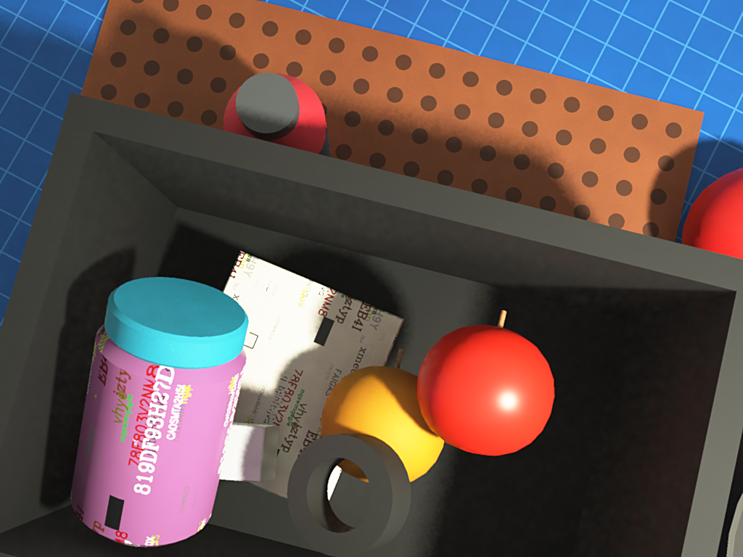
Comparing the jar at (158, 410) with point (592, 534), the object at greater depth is point (592, 534).
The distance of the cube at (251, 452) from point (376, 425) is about 6.7 cm.
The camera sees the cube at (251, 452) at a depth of 44.5 cm.
